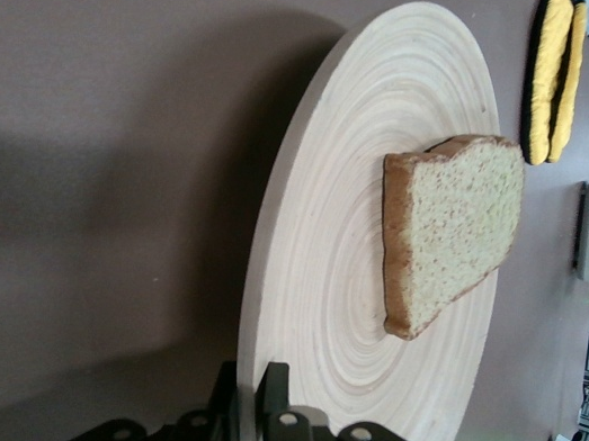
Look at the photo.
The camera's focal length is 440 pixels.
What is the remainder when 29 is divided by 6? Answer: The remainder when 29 is divided by 6 is 5.
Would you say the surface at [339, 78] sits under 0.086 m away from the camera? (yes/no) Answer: No.
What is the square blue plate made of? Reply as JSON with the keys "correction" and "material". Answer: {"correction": "The plate is round and pale wood-coloured, not square and blue.", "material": "it looks like wood"}
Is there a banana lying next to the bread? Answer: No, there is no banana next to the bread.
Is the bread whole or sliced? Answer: Sliced
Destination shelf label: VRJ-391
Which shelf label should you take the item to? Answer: Shelf VRJ-391
